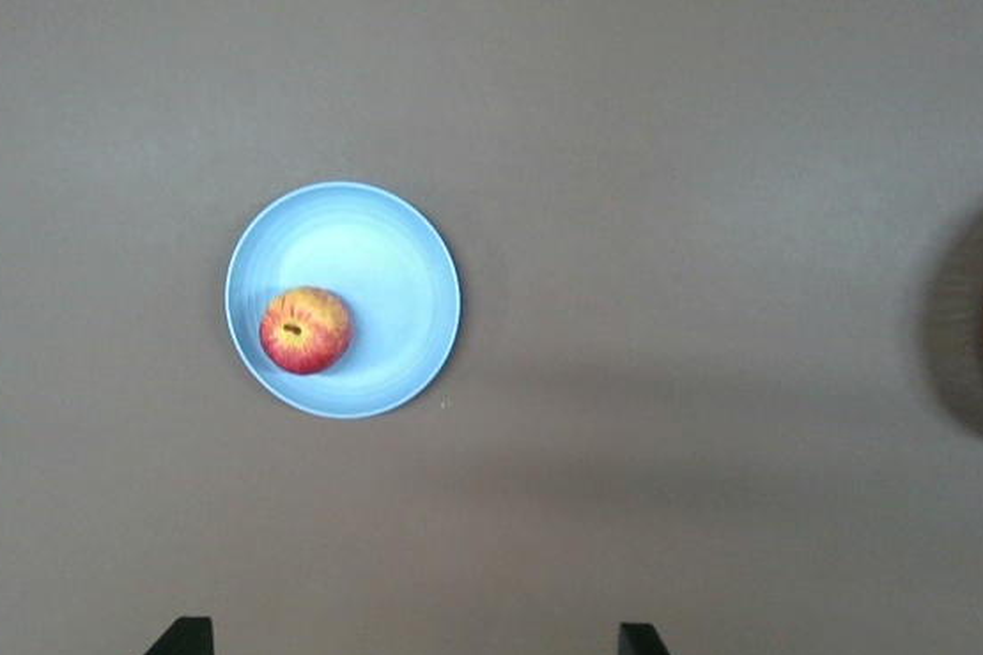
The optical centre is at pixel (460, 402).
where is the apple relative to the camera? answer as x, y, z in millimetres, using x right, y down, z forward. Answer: (-123, -62, 551)
